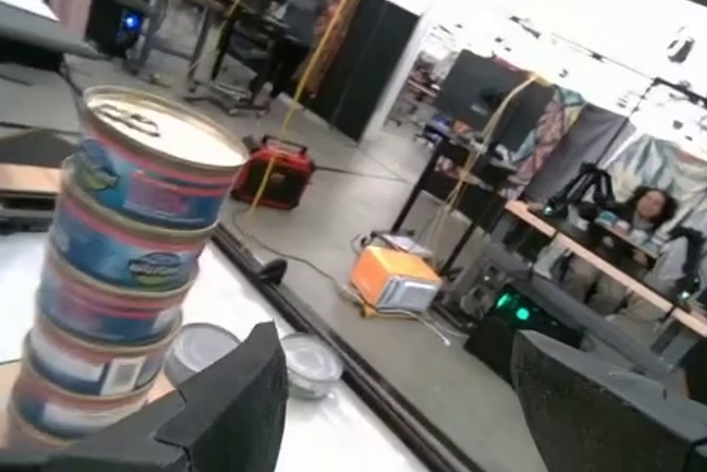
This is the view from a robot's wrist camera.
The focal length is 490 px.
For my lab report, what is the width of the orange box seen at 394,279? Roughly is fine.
0.5 m
